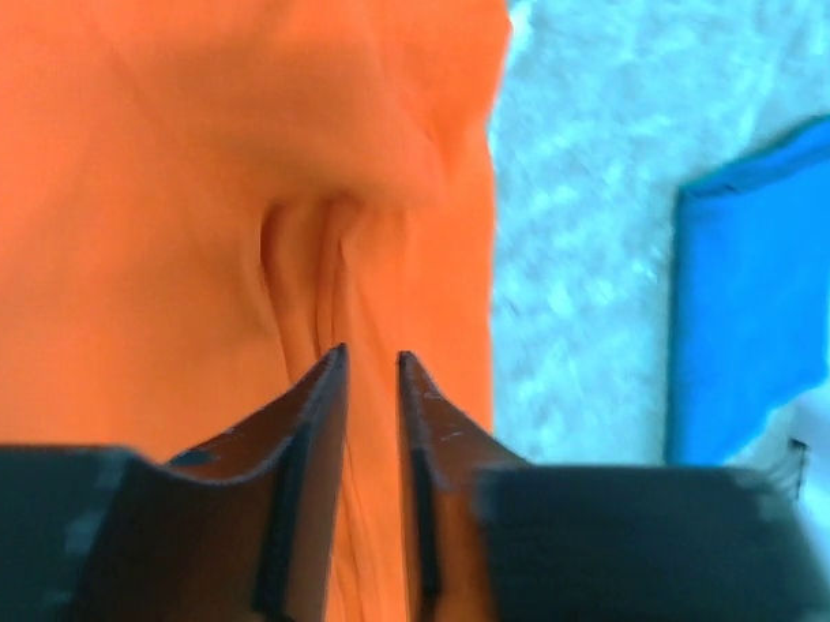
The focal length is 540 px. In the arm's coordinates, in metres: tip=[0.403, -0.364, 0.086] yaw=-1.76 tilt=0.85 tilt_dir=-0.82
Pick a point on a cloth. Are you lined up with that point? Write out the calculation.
Cloth: pixel (754, 240)
Going straight down, the gripper lands at: (288, 315)
Gap right in the picture ≈ 0.309 m
Gap up in the picture ≈ 0.013 m
Picture right, in the arm's axes = (cos(yaw), sin(yaw)) = (cos(-1.76), sin(-1.76)) = (-0.188, -0.982)
Picture up, in the arm's axes = (-sin(yaw), cos(yaw)) = (0.982, -0.188)
Move = gap right × picture right + gap up × picture up = 0.309 × (-0.188, -0.982) + 0.013 × (0.982, -0.188) = (-0.045, -0.306) m
Goal = tip + move = (0.403, -0.364) + (-0.045, -0.306) = (0.358, -0.670) m
Length of the move = √((-0.045)² + (-0.306)²) = 0.309 m
Lined up (within 0.02 m)? 0.309 ≥ 0.02, so no
